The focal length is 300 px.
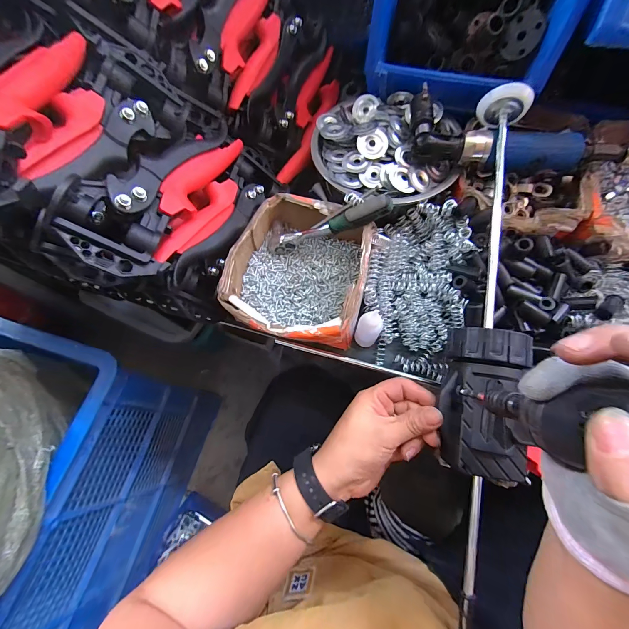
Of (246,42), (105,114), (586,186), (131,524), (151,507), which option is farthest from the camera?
(151,507)

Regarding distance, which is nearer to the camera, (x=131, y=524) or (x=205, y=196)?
(x=205, y=196)

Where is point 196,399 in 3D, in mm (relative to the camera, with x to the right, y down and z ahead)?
(-289, 207, 727)

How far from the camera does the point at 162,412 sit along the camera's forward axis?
594 mm

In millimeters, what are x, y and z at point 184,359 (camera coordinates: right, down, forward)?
(-373, 128, 851)

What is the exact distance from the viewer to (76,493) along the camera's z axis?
1.417 ft

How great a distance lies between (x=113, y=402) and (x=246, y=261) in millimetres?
309

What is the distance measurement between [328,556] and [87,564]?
0.42 m

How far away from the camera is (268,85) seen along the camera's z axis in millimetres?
378

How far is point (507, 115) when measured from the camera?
303mm

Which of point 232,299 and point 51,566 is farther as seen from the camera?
point 51,566

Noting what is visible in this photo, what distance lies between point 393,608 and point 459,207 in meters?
0.36

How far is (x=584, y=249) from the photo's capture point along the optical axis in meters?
0.33

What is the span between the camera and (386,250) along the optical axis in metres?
0.34

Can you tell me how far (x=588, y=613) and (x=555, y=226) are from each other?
1.047 feet

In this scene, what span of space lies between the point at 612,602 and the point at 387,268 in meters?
0.28

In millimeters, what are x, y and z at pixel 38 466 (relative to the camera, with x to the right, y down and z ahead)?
(-321, 177, 346)

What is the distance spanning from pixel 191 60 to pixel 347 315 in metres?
0.32

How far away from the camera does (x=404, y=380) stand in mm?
292

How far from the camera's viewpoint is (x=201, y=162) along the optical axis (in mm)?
296

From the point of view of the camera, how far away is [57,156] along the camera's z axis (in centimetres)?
22.9

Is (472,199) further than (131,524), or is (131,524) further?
(131,524)

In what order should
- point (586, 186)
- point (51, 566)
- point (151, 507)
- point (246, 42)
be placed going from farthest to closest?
point (151, 507) > point (51, 566) > point (246, 42) > point (586, 186)
